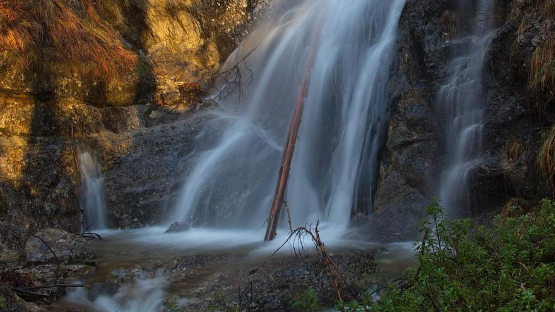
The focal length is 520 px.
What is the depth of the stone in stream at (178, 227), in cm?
698.4
